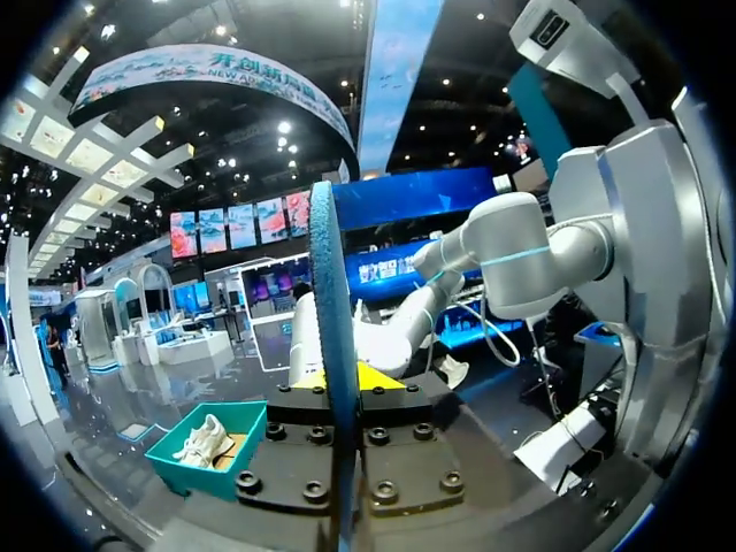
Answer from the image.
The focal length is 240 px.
- what depth is point column 428, row 207 at
(Unit: m)
= 2.33
- how far apart point column 185, row 145 and point column 428, row 207
(Unit: m)
= 4.65
- Say the depth of point column 185, row 145. (Unit: m)
= 3.37
- Calculate the distance from point column 273, row 139 to point column 464, row 382. (Unit: m)
= 5.63
- Find out if point column 254, row 321 is farther than 3 meters from the camera
= Yes
